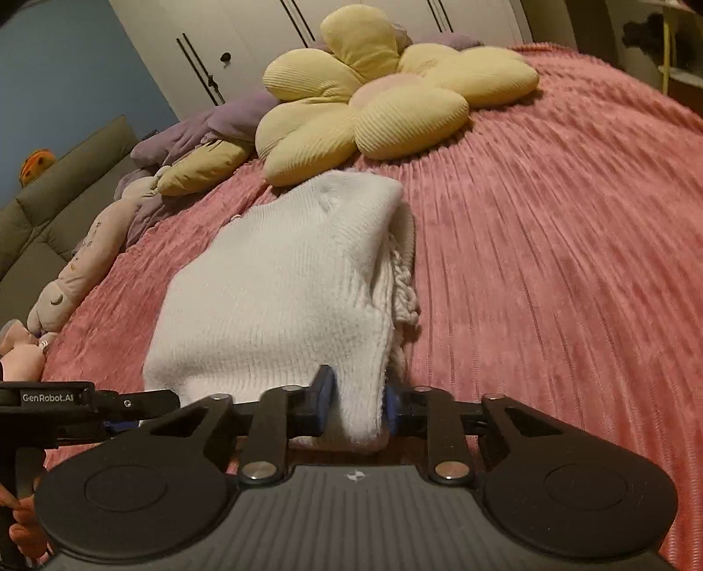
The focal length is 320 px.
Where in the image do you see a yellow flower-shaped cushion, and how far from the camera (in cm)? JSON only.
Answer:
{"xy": [378, 101], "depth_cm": 38.5}

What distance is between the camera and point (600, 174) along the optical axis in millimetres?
197

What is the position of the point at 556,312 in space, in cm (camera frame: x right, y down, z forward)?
(10.5, 0.9, 14.8)

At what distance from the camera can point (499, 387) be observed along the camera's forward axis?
13.9 centimetres

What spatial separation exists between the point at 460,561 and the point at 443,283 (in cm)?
17.6

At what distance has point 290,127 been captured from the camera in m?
0.534

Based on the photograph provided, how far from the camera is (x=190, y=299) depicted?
20.6cm

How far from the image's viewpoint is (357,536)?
0.041m

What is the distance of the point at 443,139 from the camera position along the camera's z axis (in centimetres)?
34.7

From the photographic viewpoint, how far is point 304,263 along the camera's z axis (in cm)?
18.0

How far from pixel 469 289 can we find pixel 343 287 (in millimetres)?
83

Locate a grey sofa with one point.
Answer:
[56, 189]

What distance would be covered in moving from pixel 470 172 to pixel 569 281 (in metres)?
0.160

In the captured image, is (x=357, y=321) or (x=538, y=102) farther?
(x=538, y=102)

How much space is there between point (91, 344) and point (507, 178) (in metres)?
0.653

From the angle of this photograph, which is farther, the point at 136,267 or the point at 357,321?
the point at 136,267

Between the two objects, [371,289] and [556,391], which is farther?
[371,289]

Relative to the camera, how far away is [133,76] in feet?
5.193

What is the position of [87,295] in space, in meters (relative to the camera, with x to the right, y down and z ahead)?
(-0.747, 0.000, 0.689)
